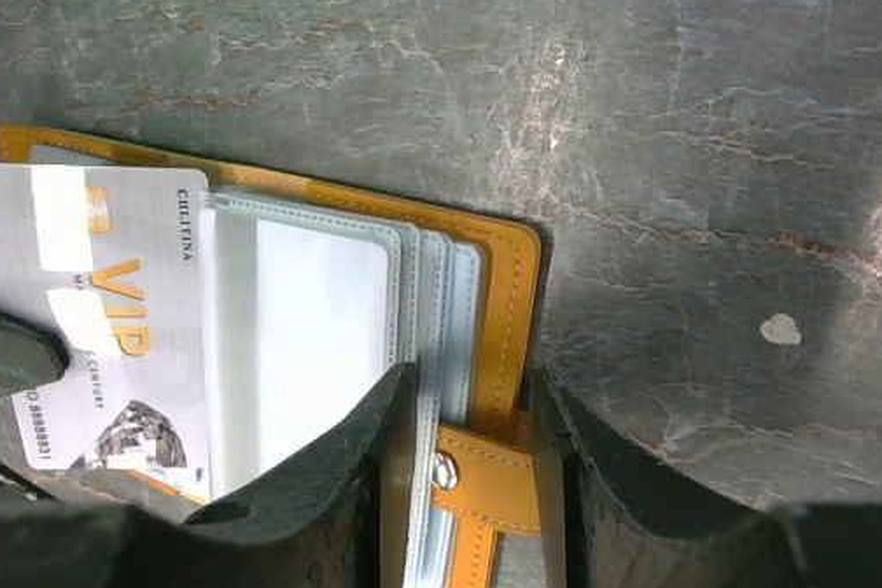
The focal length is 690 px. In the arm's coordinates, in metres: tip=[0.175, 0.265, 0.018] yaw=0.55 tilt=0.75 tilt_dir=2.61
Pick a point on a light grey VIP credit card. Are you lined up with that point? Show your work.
Light grey VIP credit card: at (86, 251)
Going straight down, the gripper lands at: (477, 378)
Offset right in the image ≈ -0.094 m
Offset up in the image ≈ 0.026 m
Image right, in the arm's axes = (cos(yaw), sin(yaw)) = (cos(0.55), sin(0.55)) = (0.853, 0.523)
Image up, in the arm's axes = (-sin(yaw), cos(yaw)) = (-0.523, 0.853)
Move = offset right * image right + offset up * image up = -0.094 * (0.853, 0.523) + 0.026 * (-0.523, 0.853) = (-0.094, -0.027) m
Goal = tip + move = (0.175, 0.265) + (-0.094, -0.027) = (0.081, 0.238) m
Distance to move = sqrt((-0.094)^2 + (-0.027)^2) = 0.098 m
Lined up (within 0.02 m)? 0.098 >= 0.02, so no
